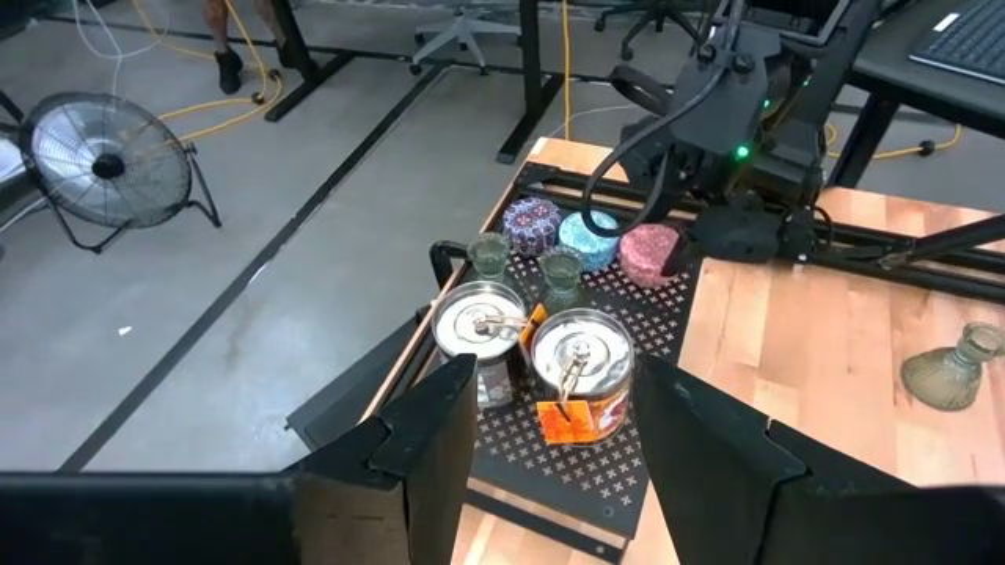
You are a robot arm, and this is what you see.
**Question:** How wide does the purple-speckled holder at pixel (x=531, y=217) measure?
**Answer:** Approximately 0.2 feet.

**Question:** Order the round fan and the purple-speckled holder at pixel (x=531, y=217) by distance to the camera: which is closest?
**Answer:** The purple-speckled holder.

